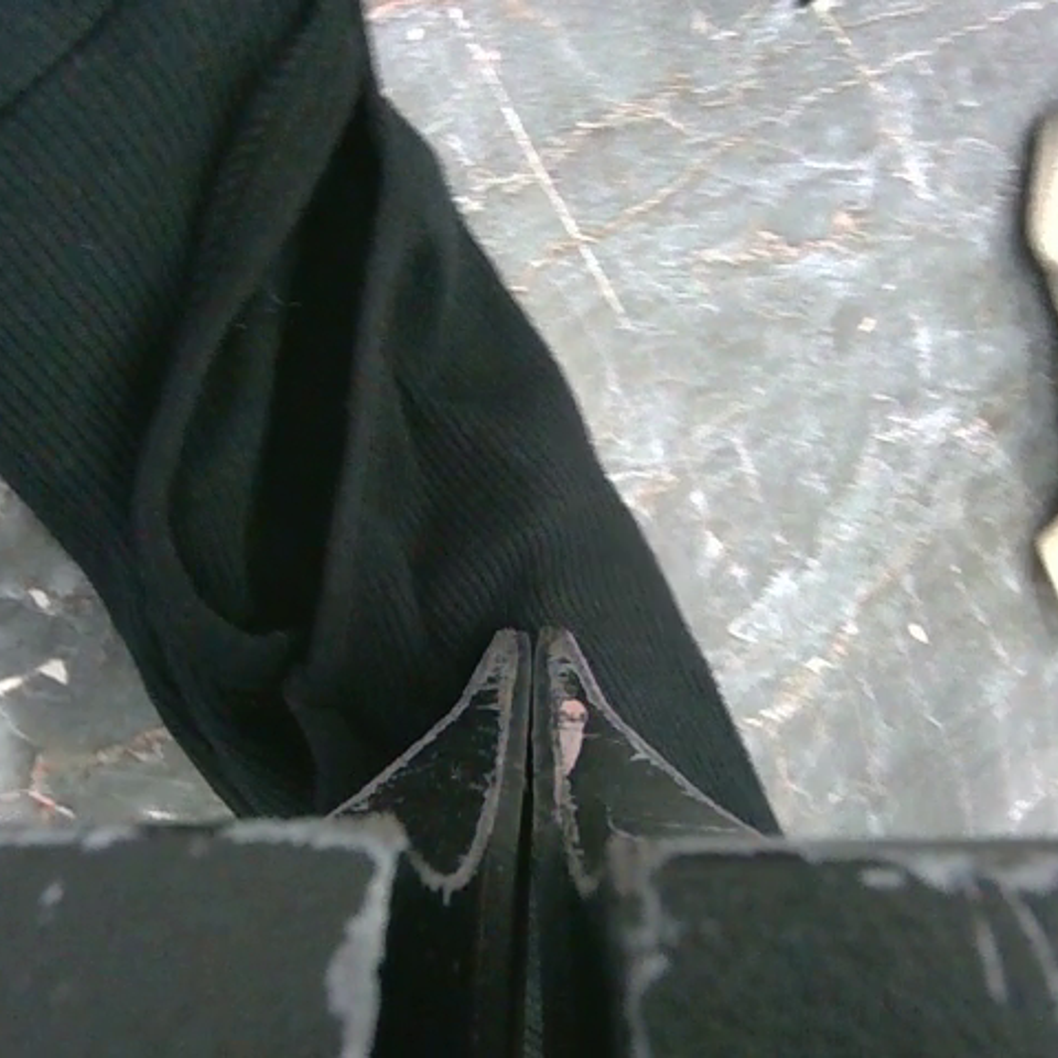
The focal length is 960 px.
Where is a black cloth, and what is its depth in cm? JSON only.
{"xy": [106, 188], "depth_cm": 12.4}
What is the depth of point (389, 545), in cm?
14.0
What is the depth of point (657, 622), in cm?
16.5
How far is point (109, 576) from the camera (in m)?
0.13
